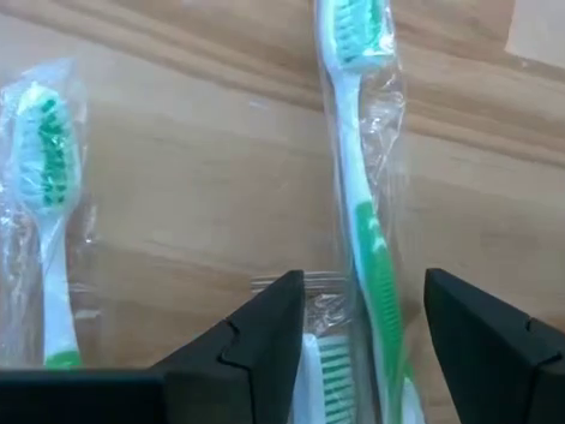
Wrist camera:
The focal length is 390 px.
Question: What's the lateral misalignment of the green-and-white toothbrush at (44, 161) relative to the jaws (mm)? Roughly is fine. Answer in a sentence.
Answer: The lateral shift required before the jaws line up with the green-and-white toothbrush at (44, 161) is 81 mm left.

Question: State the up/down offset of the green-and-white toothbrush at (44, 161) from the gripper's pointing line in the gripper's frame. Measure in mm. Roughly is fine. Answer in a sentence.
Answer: Seen from the wrist camera, the green-and-white toothbrush at (44, 161) sits off the gripper axis vertically, at 35 mm up.

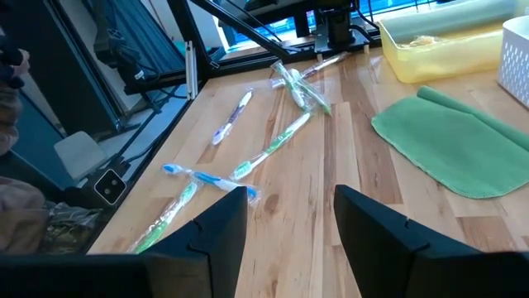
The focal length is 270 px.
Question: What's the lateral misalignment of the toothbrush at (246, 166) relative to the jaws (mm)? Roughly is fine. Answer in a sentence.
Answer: The lateral shift required before the jaws line up with the toothbrush at (246, 166) is 46 mm left.

